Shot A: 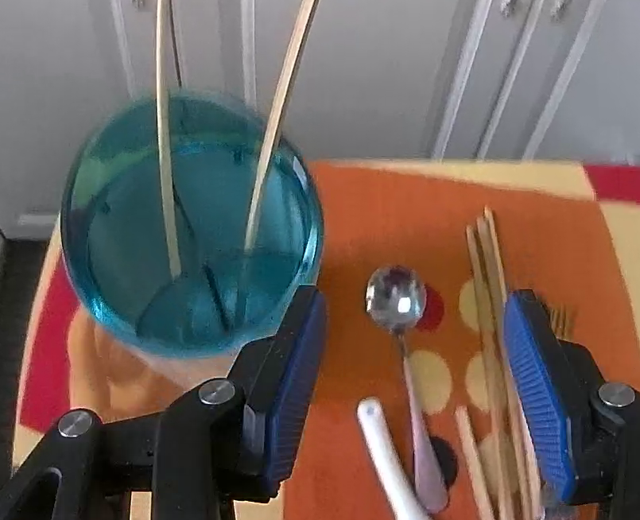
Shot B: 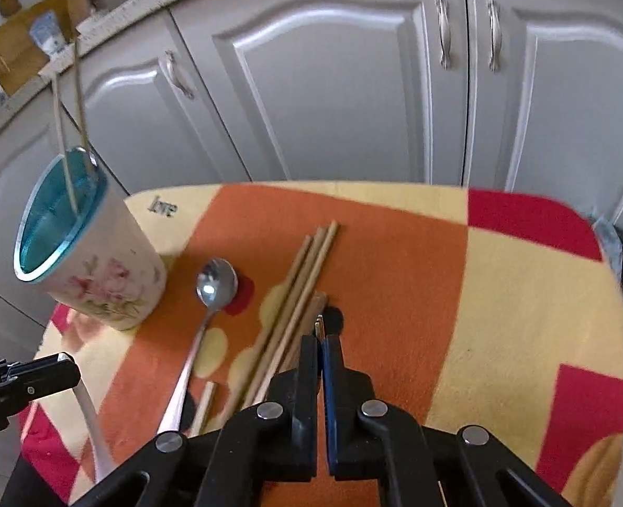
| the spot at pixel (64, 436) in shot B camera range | 8.4in. |
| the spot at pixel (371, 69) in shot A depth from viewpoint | 23.5in. |
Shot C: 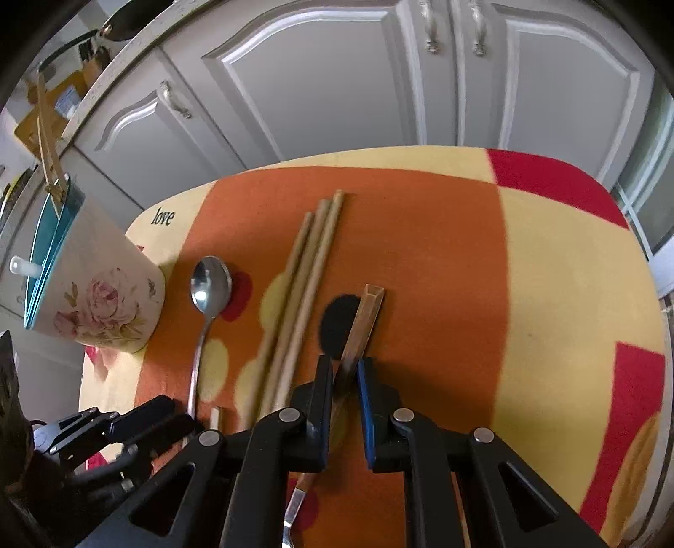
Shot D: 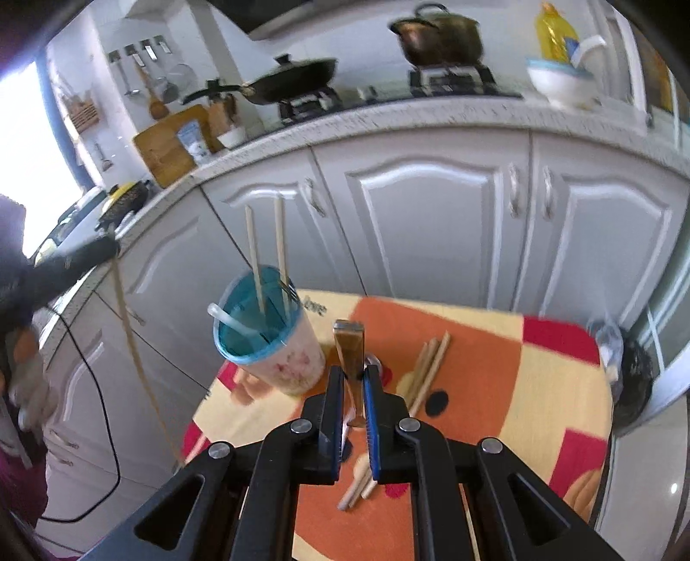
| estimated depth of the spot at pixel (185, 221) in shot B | 13.4in. |
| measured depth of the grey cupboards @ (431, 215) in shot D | 20.9in. |
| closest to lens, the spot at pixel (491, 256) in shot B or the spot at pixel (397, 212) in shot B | The spot at pixel (491, 256) in shot B. |
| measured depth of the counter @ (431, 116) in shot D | 13.5in. |
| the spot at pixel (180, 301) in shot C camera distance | 7.3in. |
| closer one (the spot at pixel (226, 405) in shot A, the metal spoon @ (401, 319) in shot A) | The spot at pixel (226, 405) in shot A. |
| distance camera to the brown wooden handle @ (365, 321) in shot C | 5.2in. |
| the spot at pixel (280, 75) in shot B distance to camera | 18.4in. |
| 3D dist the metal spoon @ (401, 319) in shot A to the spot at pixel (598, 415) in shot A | 9.4in. |
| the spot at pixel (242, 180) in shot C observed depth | 8.7in. |
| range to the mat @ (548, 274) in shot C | 4.6in. |
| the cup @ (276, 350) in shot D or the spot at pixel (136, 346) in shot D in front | The cup @ (276, 350) in shot D. |
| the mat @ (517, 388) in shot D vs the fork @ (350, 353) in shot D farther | The mat. |
